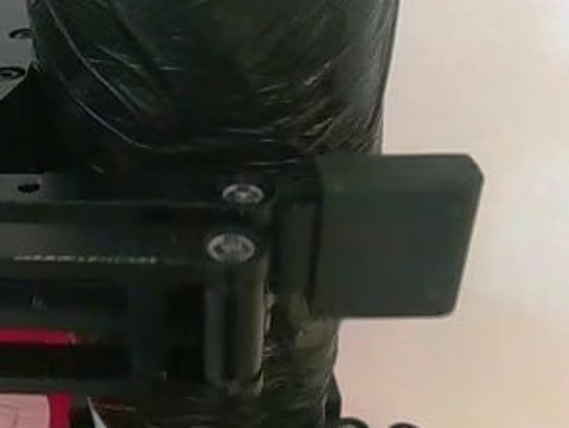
Tell me how far into the scene the surface at (260, 262) sits, measured from the camera. Answer in a sentence.
Seen from the camera, the surface at (260, 262) lies at a depth of 82 mm.
If I'm looking through this camera, how far away is the garbage bag @ (217, 18)? Answer in a sentence.
The range from the camera to the garbage bag @ (217, 18) is 86 mm.
Can you tell how far the surface at (384, 268) is from the camera? Answer in a sentence.
From where the picture was taken, the surface at (384, 268) is about 96 mm away.
Roughly how much farther back than the surface at (171, 186) is the surface at (548, 28)? Answer in a sentence.
The distance from the camera to the surface at (548, 28) exceeds that to the surface at (171, 186) by 115 mm.
